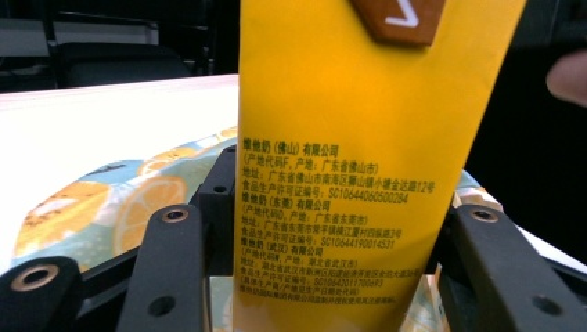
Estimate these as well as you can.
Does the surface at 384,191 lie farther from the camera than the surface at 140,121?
no
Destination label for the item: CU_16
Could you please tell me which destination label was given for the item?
The destination label given is CU_16.
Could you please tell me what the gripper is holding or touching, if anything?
The gripper appears to be holding a yellow carton with Chinese text printed on it.
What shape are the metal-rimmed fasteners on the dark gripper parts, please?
They are round, with a ring-like look.
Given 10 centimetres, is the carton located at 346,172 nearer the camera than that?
yes
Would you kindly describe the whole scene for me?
A yellow carton printed with dark Chinese text stands between dark gripper fingers in the foreground. Behind it is a white surface with a blue and orange fruit-patterned covering on it. The background is mostly dark, with what looks like a black chair at the upper left and a blurry skin-toned shape at the right edge.
